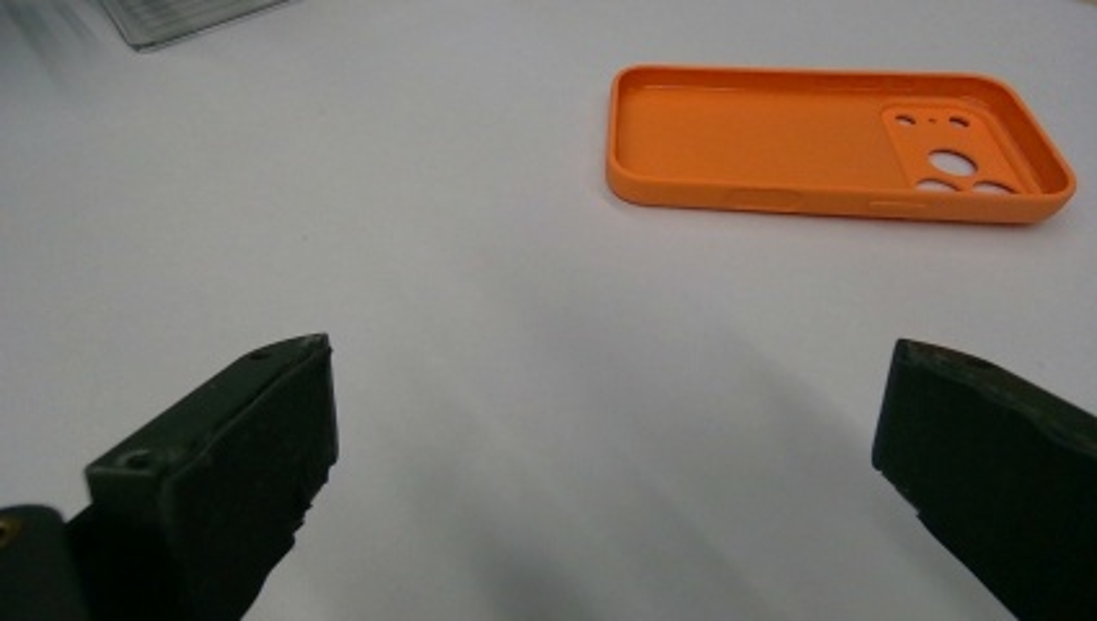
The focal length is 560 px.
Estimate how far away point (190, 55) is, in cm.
26.6
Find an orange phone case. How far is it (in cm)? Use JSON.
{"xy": [836, 143], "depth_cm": 21.1}
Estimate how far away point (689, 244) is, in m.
0.184
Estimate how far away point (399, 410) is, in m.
0.151
